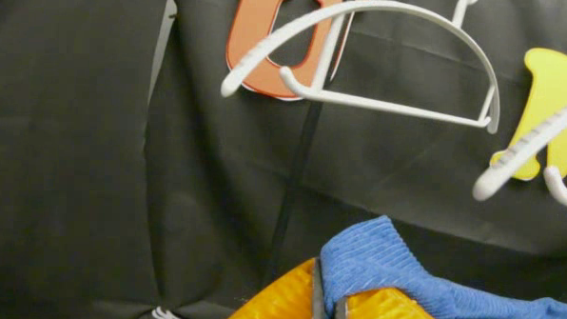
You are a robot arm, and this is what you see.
Prompt: distance from camera to the point at (x=540, y=69)? Tell me briefly.
Response: It's roughly 15.0 inches from the lens.

Prompt: Checking: how far is the point at (x=540, y=69) from the point at (x=109, y=260)? Tell me briefly.
Response: Around 46.3 inches.

Prompt: Please report the distance between the lens and the point at (x=175, y=37). Tell me briefly.
Response: The depth is 25.3 inches.

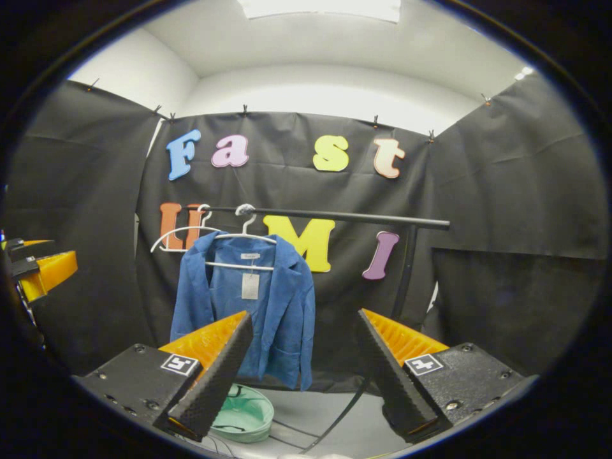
Prompt: distance from camera to the point at (x=433, y=257)? Tell me briefly.
Response: It's roughly 36.7 inches from the lens.

Prompt: Checking: how far is the point at (x=464, y=141) from the point at (x=277, y=329)? Tell me briefly.
Response: Around 52.3 inches.

Prompt: Please report the distance between the lens and the point at (x=464, y=141). Tell me briefly.
Response: The depth is 30.6 inches.

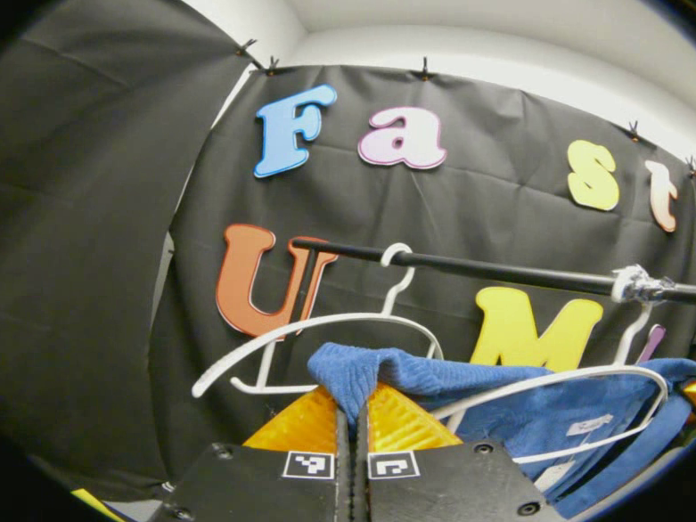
Prompt: distance from camera to the point at (x=464, y=353)? Tell me briefly.
Response: It's roughly 21.4 inches from the lens.

Prompt: Checking: how far is the point at (x=464, y=353) from the point at (x=173, y=114)? Tell me briefly.
Response: Around 38.6 inches.

Prompt: Please report the distance between the lens and the point at (x=264, y=289). Tell me briefly.
Response: The depth is 25.4 inches.

